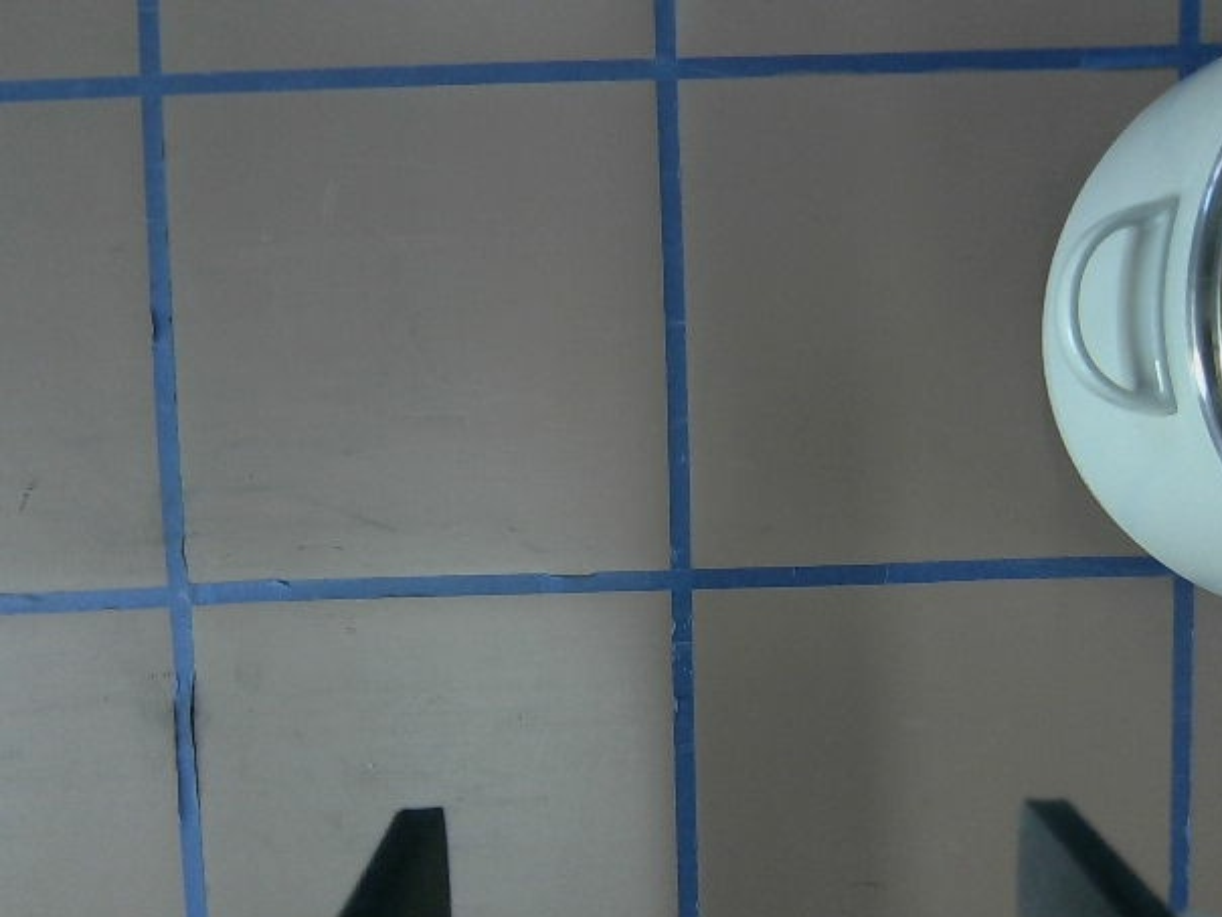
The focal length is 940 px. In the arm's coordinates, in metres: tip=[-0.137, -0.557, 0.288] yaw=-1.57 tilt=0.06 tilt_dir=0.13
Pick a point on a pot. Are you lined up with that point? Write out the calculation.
Pot: at (1117, 320)
Where the gripper would land: (684, 582)
Offset right in the picture ≈ 0.154 m
Offset up in the picture ≈ 0.108 m
Picture right, in the arm's axes = (cos(yaw), sin(yaw)) = (cos(-1.57), sin(-1.57)) = (0.001, -1.000)
Picture up, in the arm's axes = (-sin(yaw), cos(yaw)) = (1.000, 0.001)
Move = offset right * picture right + offset up * picture up = 0.154 * (0.001, -1.000) + 0.108 * (1.000, 0.001) = (0.108, -0.154) m
New position = tip + move = (-0.137, -0.557) + (0.108, -0.154) = (-0.029, -0.711) m
Distance to move = sqrt(0.108^2 + (-0.154)^2) = 0.188 m
Lined up (within 0.02 m)? 0.188 >= 0.02, so no
